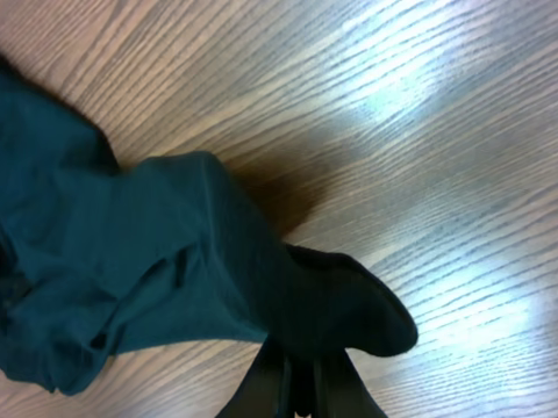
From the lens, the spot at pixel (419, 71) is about 25.5 centimeters away.
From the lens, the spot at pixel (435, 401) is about 31.9 centimeters away.
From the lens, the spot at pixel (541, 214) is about 25.1 centimeters away.
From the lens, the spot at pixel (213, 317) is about 36.4 centimeters away.
